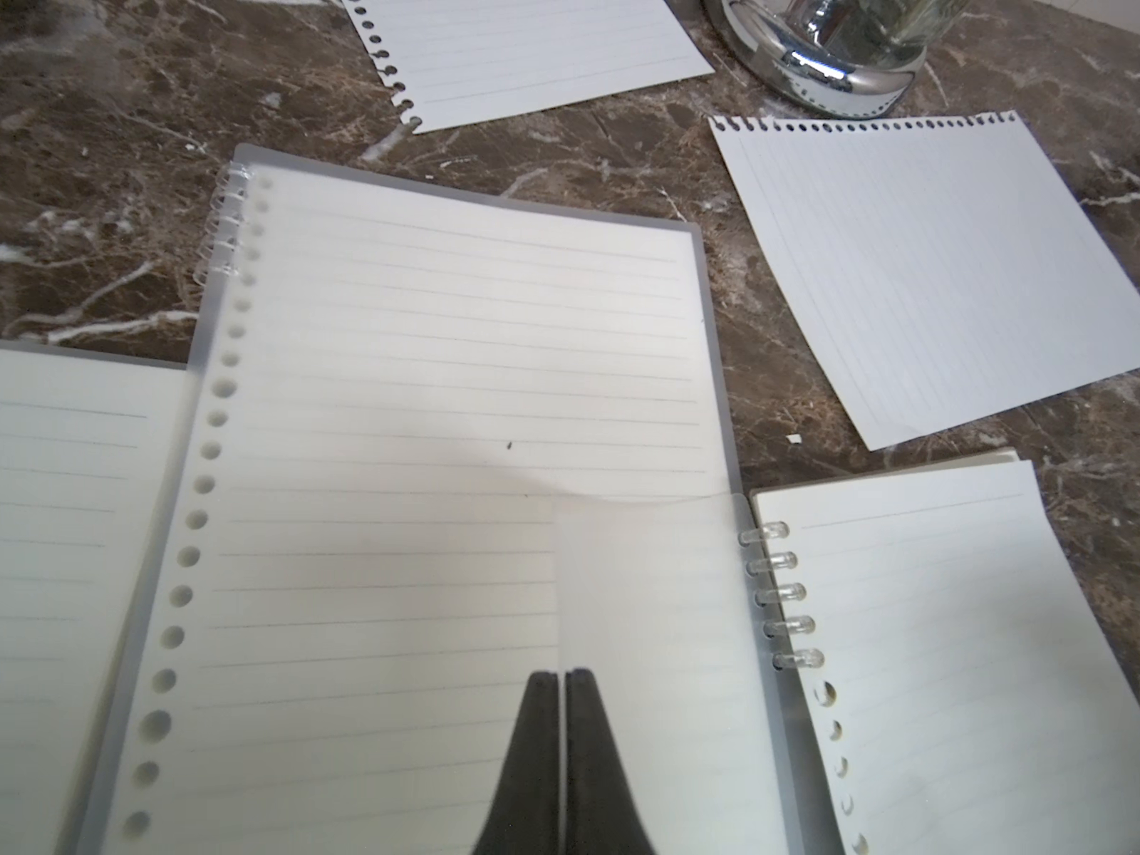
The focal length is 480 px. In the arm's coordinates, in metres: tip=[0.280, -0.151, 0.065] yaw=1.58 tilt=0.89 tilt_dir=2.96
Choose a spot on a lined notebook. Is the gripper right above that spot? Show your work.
Lined notebook: at (474, 60)
Where the gripper would land: (516, 679)
Error right in the picture: about -0.029 m
Error up in the picture: about 0.251 m
Picture right, in the arm's axes = (cos(yaw), sin(yaw)) = (cos(1.58), sin(1.58)) = (-0.009, 1.000)
Picture up, in the arm's axes = (-sin(yaw), cos(yaw)) = (-1.000, -0.009)
Move = error right * picture right + error up * picture up = -0.029 * (-0.009, 1.000) + 0.251 * (-1.000, -0.009) = (-0.251, -0.031) m
New position = tip + move = (0.280, -0.151) + (-0.251, -0.031) = (0.029, -0.182) m
Length of the move = sqrt((-0.251)^2 + (-0.031)^2) = 0.253 m
Lined up (within 0.02 m)? 0.253 >= 0.02, so no
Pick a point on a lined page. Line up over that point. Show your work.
Lined page: at (23, 443)
Where the gripper would land: (516, 679)
Error right in the picture: about -0.141 m
Error up in the picture: about 0.057 m
Picture right, in the arm's axes = (cos(yaw), sin(yaw)) = (cos(1.58), sin(1.58)) = (-0.009, 1.000)
Picture up, in the arm's axes = (-sin(yaw), cos(yaw)) = (-1.000, -0.009)
Move = error right * picture right + error up * picture up = -0.141 * (-0.009, 1.000) + 0.057 * (-1.000, -0.009) = (-0.056, -0.142) m
New position = tip + move = (0.280, -0.151) + (-0.056, -0.142) = (0.224, -0.293) m
Length of the move = sqrt((-0.056)^2 + (-0.142)^2) = 0.153 m
Lined up to begin with (within 0.02 m)? 0.153 >= 0.02, so no
